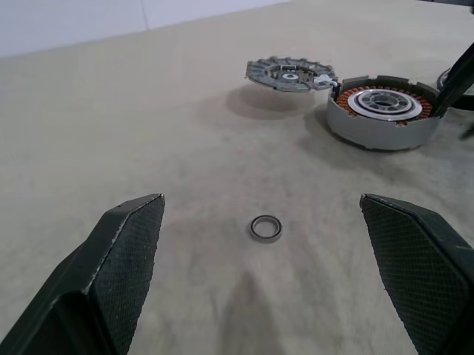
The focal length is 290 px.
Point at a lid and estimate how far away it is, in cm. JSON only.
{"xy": [285, 74], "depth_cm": 30.5}
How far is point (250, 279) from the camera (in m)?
0.157
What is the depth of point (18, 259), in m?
0.178
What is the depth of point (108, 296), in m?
0.062
